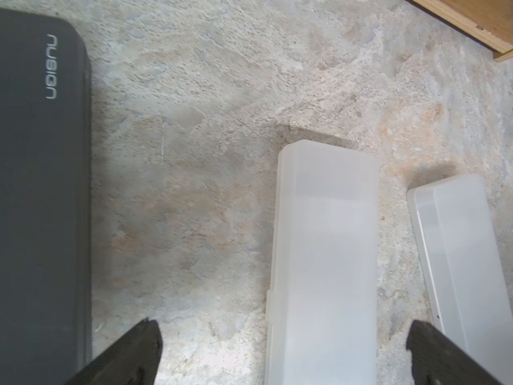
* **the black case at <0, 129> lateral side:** left
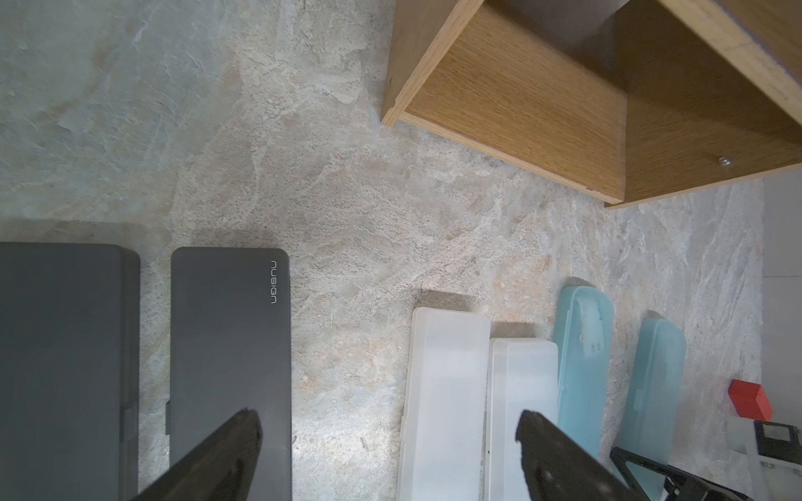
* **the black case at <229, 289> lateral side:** left
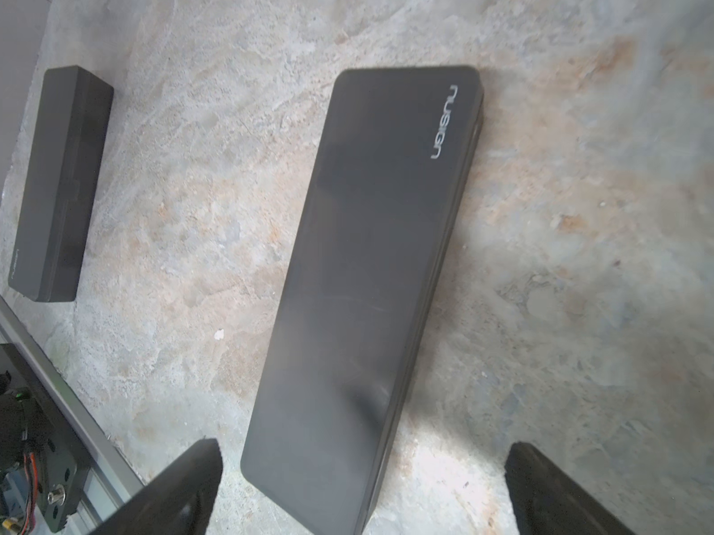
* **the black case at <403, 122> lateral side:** right
